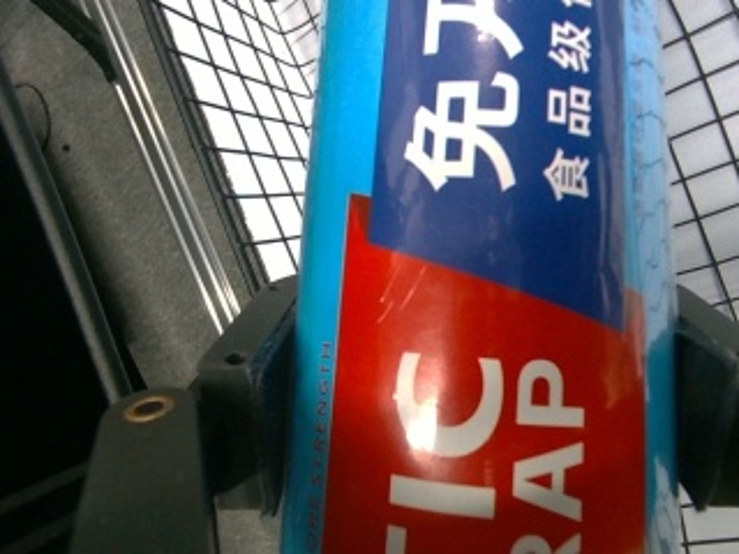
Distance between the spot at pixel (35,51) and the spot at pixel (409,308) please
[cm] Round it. Around 140cm.
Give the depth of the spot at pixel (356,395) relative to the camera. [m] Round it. Estimated at 0.06m.
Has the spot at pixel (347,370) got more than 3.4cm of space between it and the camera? yes
